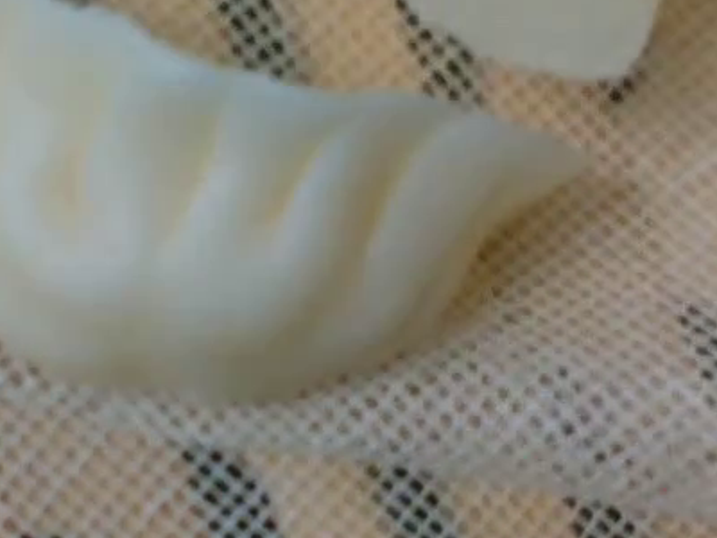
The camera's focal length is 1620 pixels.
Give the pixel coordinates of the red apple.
Not visible.
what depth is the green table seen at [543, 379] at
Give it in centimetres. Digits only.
No green table in this image.
